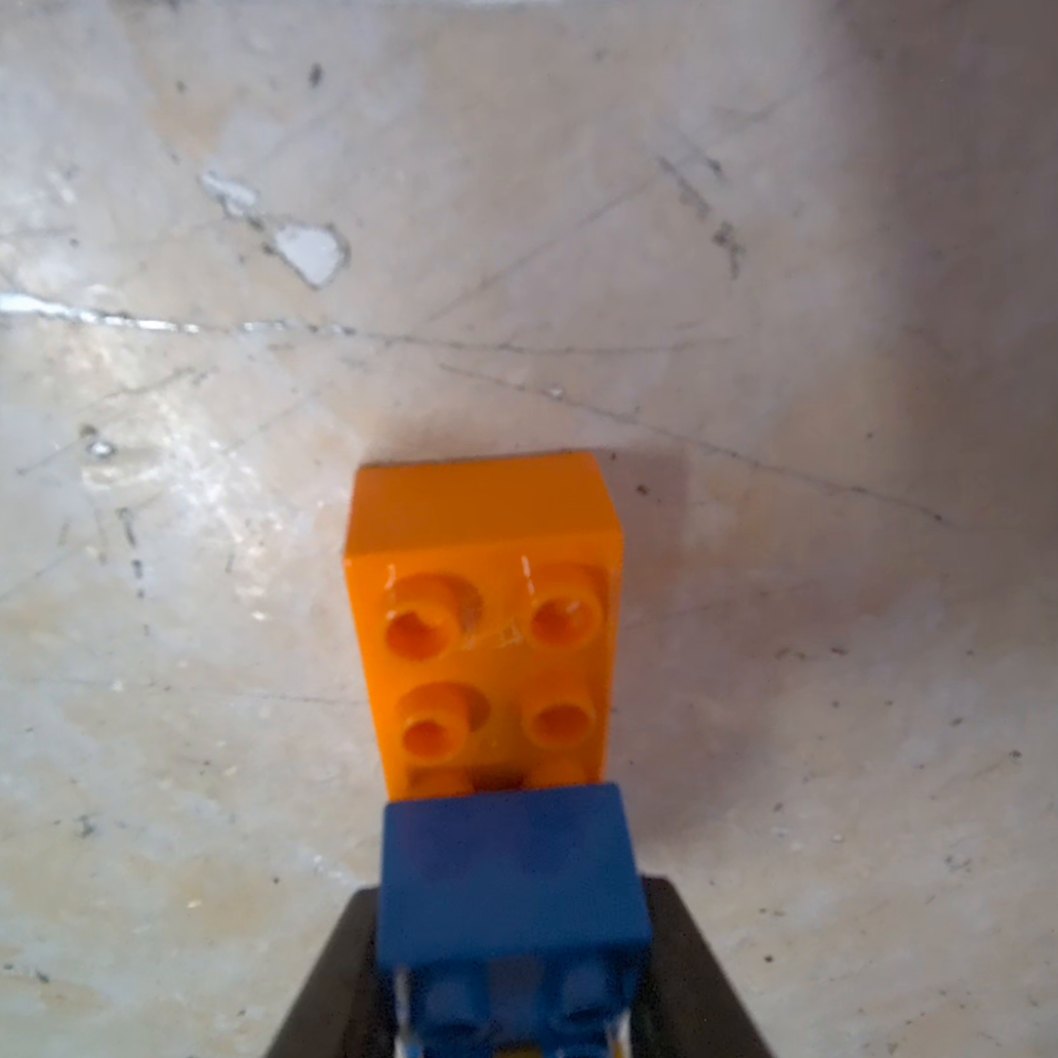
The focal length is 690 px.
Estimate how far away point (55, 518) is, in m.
0.09
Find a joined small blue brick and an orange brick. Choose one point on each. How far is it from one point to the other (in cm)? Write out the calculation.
Joined small blue brick: at (515, 911), depth ~ 7.9 cm
Orange brick: at (481, 544), depth ~ 7.8 cm
Offset in the image plane ~ 3.9 cm
Depth offset = 7.9 - 7.8 = 0.1 cm
Distance = sqrt(offset in the image plane**2 + depth offset**2) = sqrt(3.9**2 + 0.1**2) = 3.9 cm
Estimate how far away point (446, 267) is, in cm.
7.9
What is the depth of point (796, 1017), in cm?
19.9
